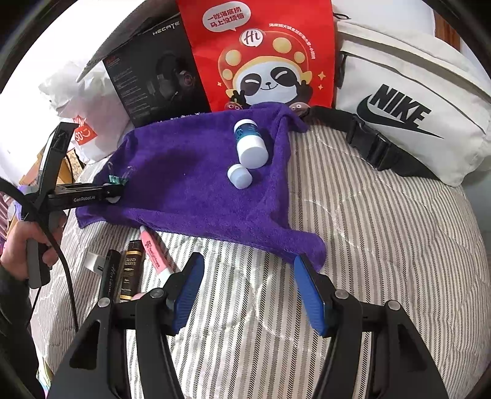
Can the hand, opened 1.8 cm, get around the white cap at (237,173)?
No
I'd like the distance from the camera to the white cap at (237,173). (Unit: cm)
20.9 cm
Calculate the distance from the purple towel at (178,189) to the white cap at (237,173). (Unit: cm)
9.2 cm
